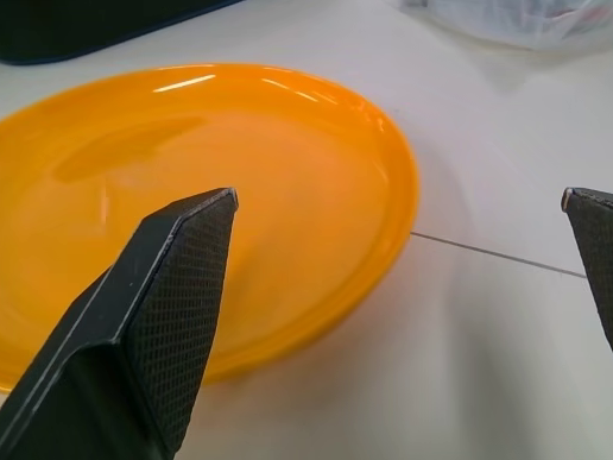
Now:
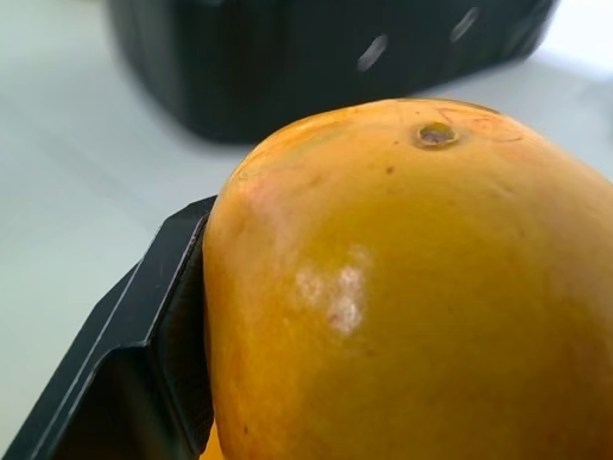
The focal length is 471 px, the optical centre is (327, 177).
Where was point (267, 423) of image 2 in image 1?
out of view
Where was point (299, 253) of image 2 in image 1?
out of view
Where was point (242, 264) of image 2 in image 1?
out of view
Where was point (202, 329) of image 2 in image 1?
on the gripper
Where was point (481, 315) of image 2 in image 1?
out of view
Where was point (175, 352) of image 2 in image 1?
on the gripper
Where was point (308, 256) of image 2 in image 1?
out of view
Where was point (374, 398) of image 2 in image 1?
out of view
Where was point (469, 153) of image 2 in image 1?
out of view
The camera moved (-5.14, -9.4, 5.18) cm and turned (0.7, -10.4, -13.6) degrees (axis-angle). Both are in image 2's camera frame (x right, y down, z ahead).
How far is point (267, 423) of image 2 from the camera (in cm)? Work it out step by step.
In image 1: out of view, so can't triangulate
Estimated depth ≈ 5.7 cm
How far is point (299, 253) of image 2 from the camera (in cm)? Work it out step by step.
In image 1: out of view, so can't triangulate
Estimated depth ≈ 5.8 cm
